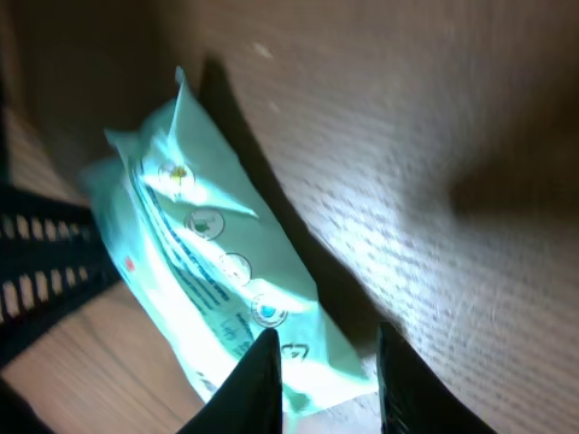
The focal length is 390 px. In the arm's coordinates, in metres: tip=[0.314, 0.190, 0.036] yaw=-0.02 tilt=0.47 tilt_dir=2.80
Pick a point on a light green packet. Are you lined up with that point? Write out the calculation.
Light green packet: at (210, 267)
Going straight down, the gripper lands at: (377, 282)
Error right in the picture ≈ -0.050 m
Error up in the picture ≈ 0.006 m
Picture right, in the arm's axes = (cos(yaw), sin(yaw)) = (cos(-0.02), sin(-0.02)) = (1.000, -0.020)
Picture up, in the arm's axes = (-sin(yaw), cos(yaw)) = (0.020, 1.000)
Move = error right · picture right + error up · picture up = -0.050 · (1.000, -0.020) + 0.006 · (0.020, 1.000) = (-0.050, 0.007) m
New position = tip + move = (0.314, 0.190) + (-0.050, 0.007) = (0.264, 0.197) m
Distance to move = √((-0.050)² + 0.007²) = 0.050 m
Lined up (within 0.02 m)? 0.050 ≥ 0.02, so no
